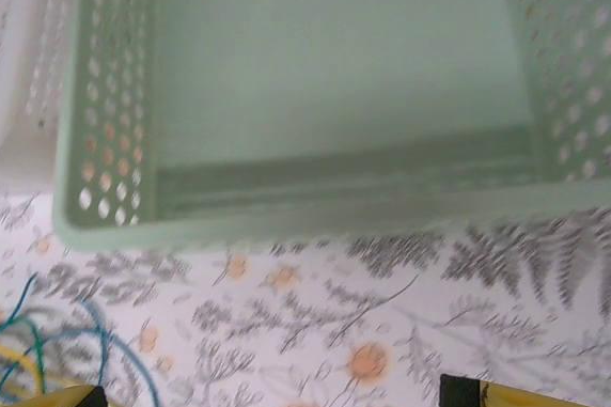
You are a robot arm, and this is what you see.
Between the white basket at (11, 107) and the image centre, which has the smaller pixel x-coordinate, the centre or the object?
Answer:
the object
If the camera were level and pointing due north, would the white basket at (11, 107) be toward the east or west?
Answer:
west
